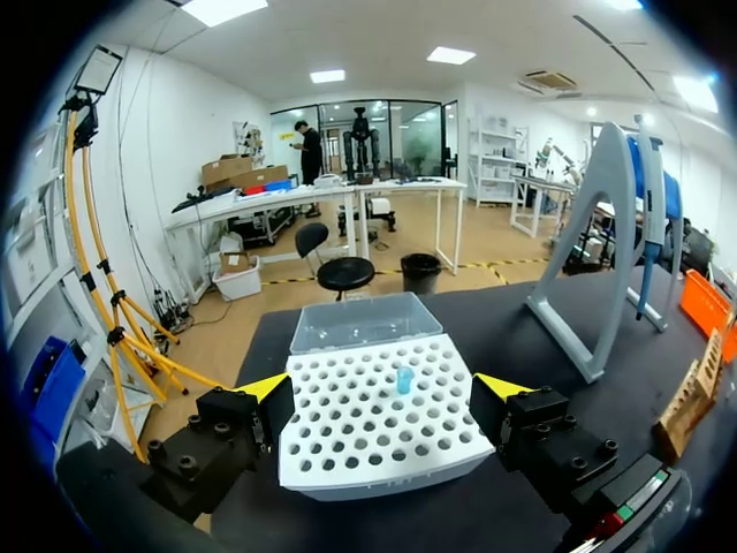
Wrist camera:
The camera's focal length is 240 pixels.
Query: Tell me if the surface at column 372, row 122 is farther away than the surface at column 238, row 264.
Result: Yes.
Query: Identify whichever of the surface at column 377, row 386 and the surface at column 516, row 256 lies farther from the camera.
Result: The surface at column 516, row 256.
Query: What's the range from the camera to the white tip box at column 380, row 421?
Result: 0.13 m.
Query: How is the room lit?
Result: Brightly, by ceiling light panels
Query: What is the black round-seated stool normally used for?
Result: Sitting on
Query: Measure the straight-line distance from the white tip box at column 380, row 421 to the surface at column 516, row 256.
Result: 2.59 m.
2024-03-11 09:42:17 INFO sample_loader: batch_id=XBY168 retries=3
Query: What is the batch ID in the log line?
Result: XBY168
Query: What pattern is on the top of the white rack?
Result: It has a regular grid of round holes.
